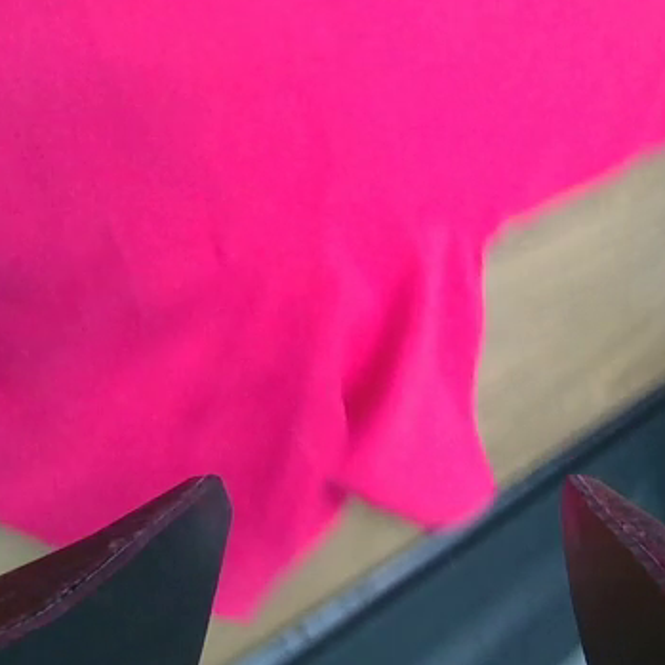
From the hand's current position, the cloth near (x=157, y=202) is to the left.
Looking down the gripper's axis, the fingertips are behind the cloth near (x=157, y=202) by 9 cm.
